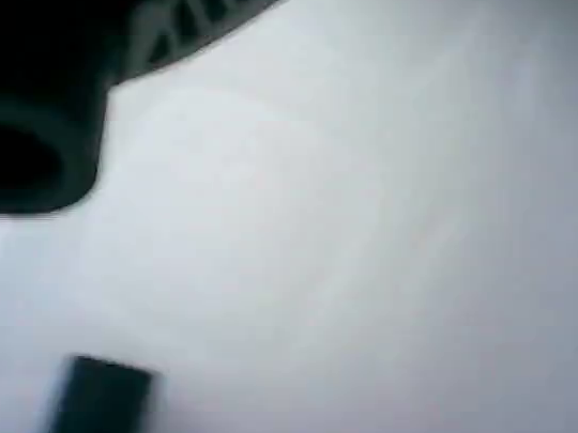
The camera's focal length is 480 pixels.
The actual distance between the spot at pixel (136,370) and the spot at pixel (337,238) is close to 12 cm.
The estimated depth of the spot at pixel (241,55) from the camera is 23 cm.
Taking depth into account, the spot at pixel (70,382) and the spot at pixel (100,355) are 2 cm apart.
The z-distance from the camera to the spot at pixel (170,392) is 25 cm.
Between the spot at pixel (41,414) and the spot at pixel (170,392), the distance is 6 cm.
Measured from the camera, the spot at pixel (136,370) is 24 cm away.
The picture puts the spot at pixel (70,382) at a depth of 24 cm.
